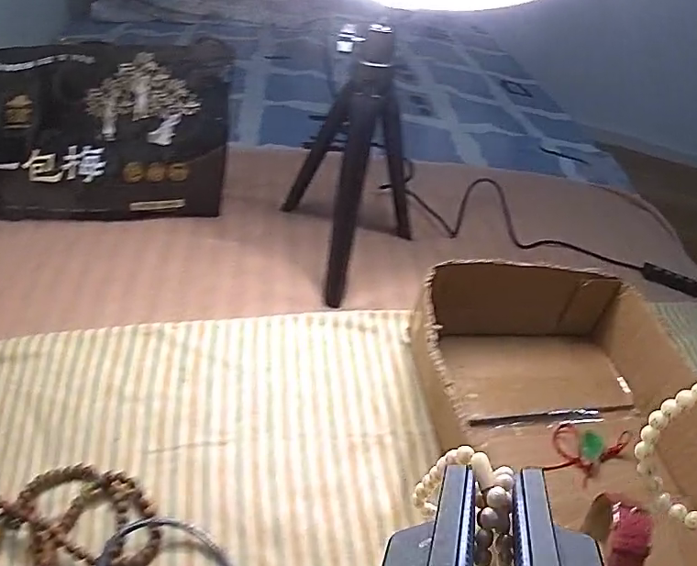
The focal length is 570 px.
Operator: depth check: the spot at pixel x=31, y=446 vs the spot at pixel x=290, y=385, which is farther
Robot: Looks like the spot at pixel x=290, y=385.
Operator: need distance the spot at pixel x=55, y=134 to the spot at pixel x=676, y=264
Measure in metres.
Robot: I get 0.643 m.
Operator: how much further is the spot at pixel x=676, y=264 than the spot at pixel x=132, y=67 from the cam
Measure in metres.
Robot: Something like 0.163 m.
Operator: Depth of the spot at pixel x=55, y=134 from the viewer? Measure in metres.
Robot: Estimated at 0.416 m.
